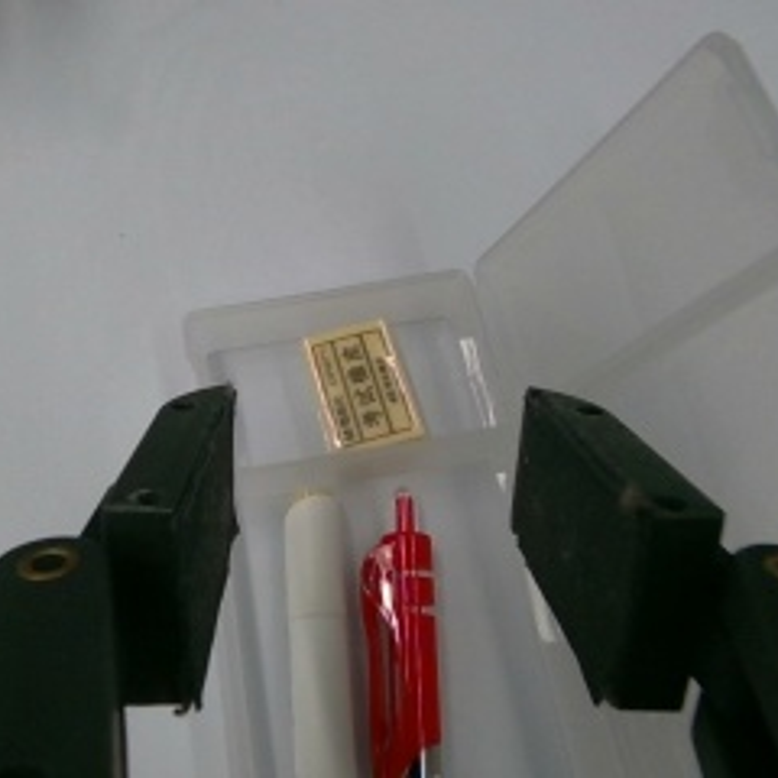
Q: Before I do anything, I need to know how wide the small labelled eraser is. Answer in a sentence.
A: The physical width of the small labelled eraser comes out to 0.8 inches.
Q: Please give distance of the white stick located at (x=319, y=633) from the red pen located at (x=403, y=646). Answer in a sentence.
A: The distance from the white stick to the red pen is 0.7 inches.
